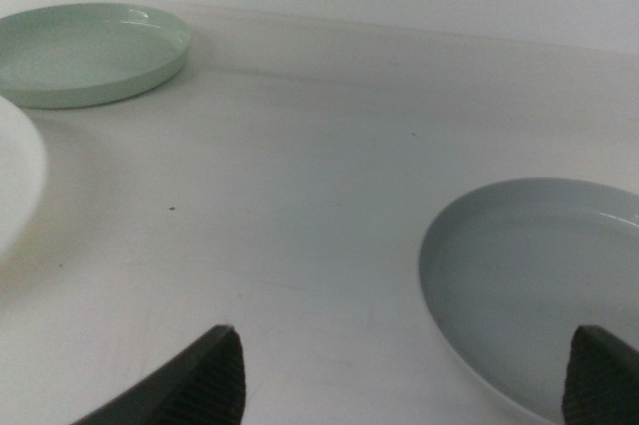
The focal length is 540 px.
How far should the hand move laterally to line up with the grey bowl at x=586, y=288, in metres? Right by 0.107 m.
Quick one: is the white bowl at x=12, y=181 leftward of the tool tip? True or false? True.
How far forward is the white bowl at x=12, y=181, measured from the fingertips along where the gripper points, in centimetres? About 23.3 cm.
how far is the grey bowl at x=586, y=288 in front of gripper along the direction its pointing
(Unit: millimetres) About 172 mm.
